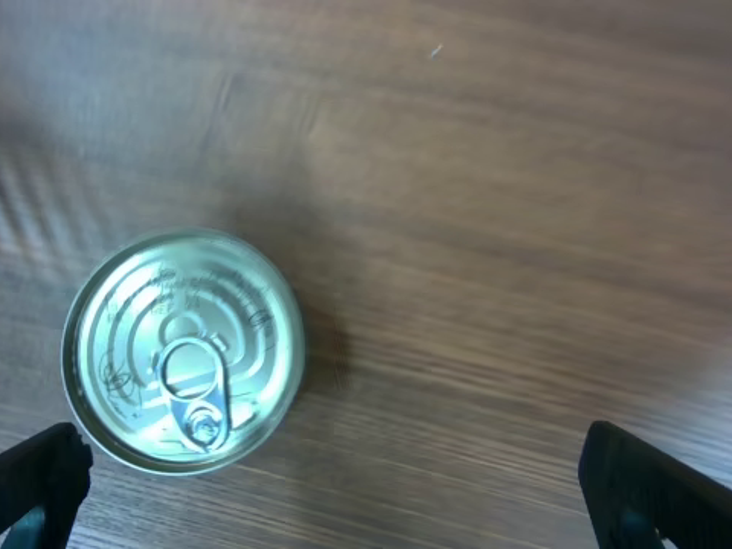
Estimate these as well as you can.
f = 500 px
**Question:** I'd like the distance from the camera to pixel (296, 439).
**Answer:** That's 178mm.

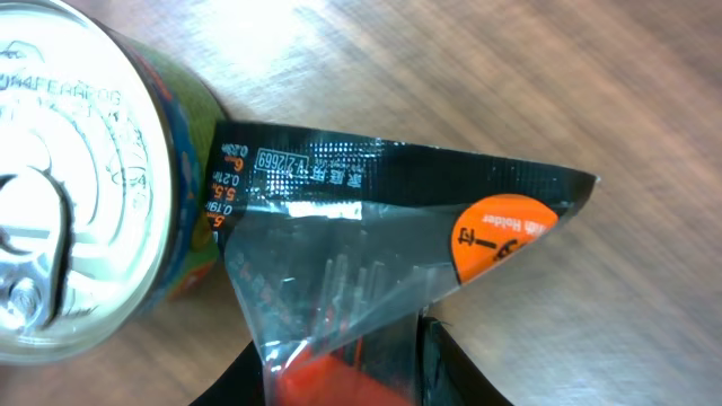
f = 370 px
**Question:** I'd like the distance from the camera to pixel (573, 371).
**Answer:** That's 95mm.

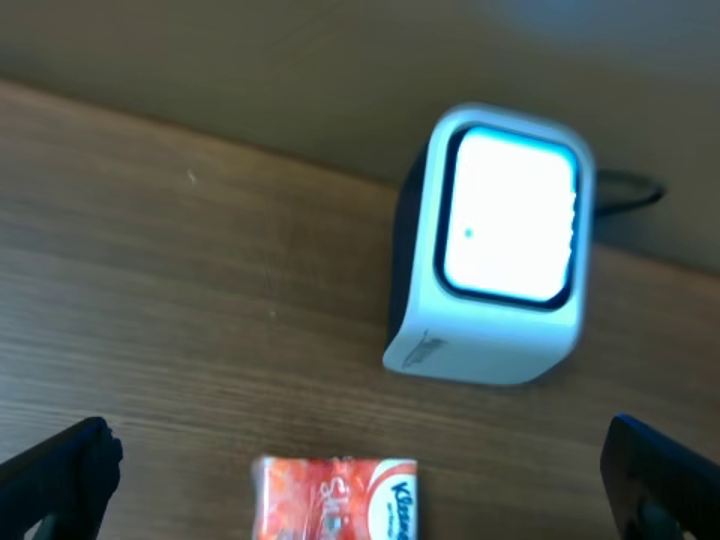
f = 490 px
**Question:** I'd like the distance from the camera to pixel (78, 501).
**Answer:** That's 83mm.

